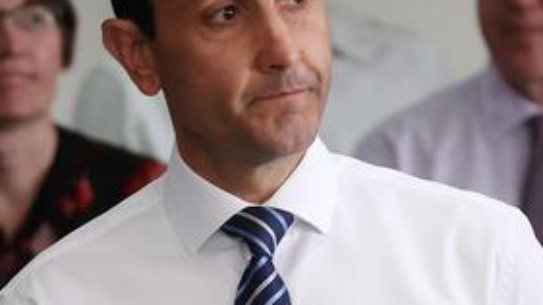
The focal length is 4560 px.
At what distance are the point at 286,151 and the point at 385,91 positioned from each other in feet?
17.5

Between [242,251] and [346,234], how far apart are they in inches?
3.5

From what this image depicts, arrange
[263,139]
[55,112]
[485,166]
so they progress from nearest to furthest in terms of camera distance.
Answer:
[263,139] → [485,166] → [55,112]

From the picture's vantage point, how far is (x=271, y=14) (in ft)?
11.9

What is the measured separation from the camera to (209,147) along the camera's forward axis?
12.7ft

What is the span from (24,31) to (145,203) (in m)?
3.75

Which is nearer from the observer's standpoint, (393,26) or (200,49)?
(200,49)

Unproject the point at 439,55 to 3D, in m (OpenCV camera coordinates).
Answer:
(0.34, -0.20, 9.16)

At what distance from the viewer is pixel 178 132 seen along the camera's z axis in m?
3.93

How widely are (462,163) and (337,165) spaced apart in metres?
3.29

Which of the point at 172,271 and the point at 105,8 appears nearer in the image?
the point at 172,271

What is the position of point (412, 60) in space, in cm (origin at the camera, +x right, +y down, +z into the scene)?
(28, -18, 918)

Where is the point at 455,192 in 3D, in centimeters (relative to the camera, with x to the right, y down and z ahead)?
(15, 3, 383)

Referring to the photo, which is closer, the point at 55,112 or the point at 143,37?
the point at 143,37

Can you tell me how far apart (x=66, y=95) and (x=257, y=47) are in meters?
5.63

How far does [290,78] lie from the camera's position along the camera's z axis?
11.8 feet

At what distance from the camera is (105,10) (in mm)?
9425

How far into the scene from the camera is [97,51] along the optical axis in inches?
368

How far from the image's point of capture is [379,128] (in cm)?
738

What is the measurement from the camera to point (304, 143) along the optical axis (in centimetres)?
366

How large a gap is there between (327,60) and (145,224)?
0.30 meters

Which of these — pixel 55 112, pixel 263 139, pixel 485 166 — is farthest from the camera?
pixel 55 112

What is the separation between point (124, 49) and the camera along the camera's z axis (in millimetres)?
3935
